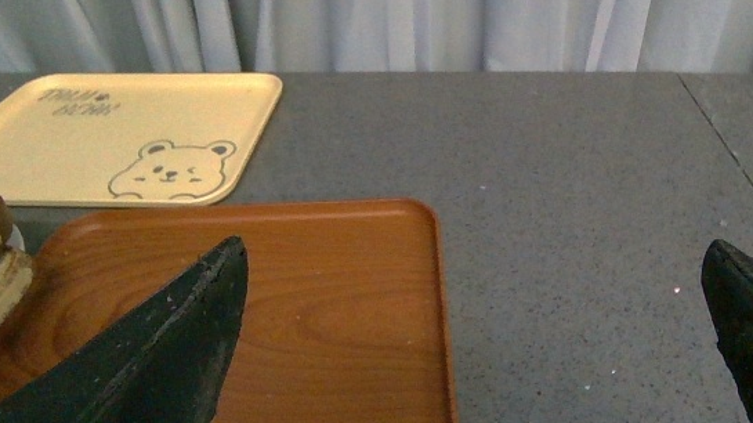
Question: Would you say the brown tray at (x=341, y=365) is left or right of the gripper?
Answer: left

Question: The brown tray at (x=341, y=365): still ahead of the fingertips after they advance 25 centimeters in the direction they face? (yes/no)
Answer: no

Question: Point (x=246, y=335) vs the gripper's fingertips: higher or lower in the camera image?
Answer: lower

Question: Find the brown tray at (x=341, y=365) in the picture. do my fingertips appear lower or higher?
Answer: higher

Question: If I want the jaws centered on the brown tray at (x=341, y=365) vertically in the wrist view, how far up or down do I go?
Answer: 23.4 centimeters down

